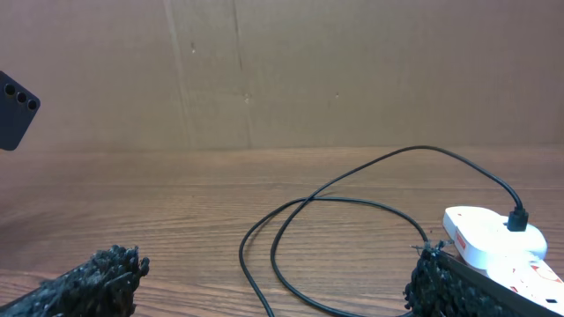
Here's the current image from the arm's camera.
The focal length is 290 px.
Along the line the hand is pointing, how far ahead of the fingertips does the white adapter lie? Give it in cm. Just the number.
13.3
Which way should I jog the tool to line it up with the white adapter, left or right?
right
